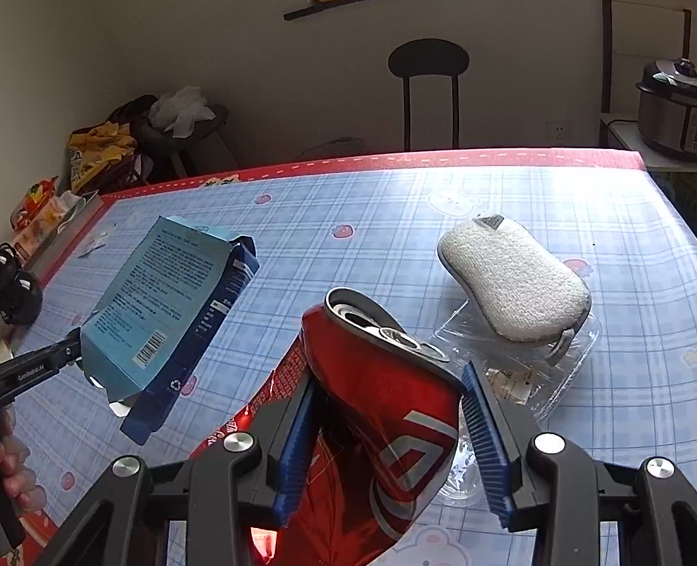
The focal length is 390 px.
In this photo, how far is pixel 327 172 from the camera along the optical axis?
0.591 metres

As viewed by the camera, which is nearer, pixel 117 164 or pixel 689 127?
pixel 689 127

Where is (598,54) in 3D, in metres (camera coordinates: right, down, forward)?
(0.820, -0.772, 0.943)

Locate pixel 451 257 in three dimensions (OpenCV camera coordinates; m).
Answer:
(0.091, -0.023, 0.340)

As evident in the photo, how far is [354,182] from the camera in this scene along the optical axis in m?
0.546

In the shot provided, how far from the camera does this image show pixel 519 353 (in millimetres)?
271

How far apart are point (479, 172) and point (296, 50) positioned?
0.998m

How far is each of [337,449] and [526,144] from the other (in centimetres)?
145.5

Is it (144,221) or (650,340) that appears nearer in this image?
(650,340)

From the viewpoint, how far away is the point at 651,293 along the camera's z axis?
282 millimetres

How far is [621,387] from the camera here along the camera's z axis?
242 mm

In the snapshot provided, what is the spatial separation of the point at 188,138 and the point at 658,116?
4.787 feet

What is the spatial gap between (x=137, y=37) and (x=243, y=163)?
726 mm

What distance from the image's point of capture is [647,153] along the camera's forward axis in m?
0.857

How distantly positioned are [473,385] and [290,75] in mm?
1379

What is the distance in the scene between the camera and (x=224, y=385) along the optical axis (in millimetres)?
363

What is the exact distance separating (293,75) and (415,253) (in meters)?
1.100

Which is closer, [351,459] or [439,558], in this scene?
[351,459]

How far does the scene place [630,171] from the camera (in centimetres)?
39.8

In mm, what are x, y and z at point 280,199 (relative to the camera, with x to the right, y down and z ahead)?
(-105, -125, 575)

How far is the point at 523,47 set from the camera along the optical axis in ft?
3.303

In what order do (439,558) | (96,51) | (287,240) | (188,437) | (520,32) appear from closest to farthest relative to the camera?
1. (439,558)
2. (188,437)
3. (287,240)
4. (520,32)
5. (96,51)

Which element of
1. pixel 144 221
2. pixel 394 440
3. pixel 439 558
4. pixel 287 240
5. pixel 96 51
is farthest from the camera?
pixel 96 51
